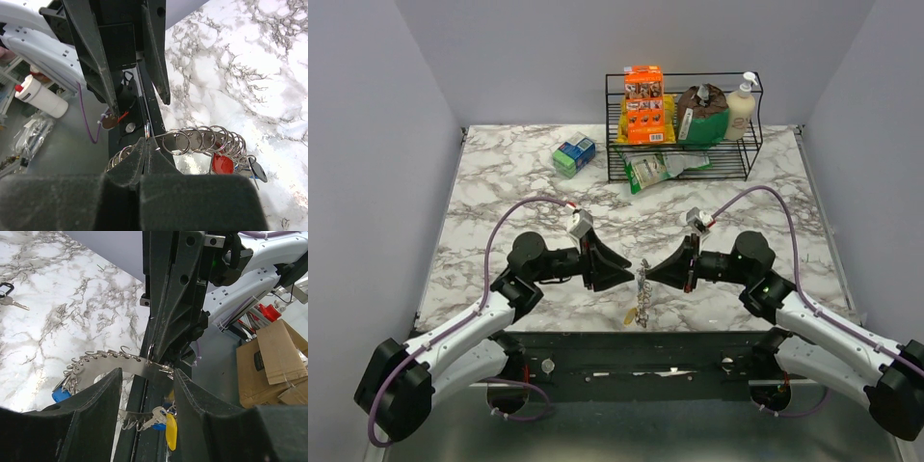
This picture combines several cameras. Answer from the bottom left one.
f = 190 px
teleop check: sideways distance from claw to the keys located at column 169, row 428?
Right 2.2 centimeters.
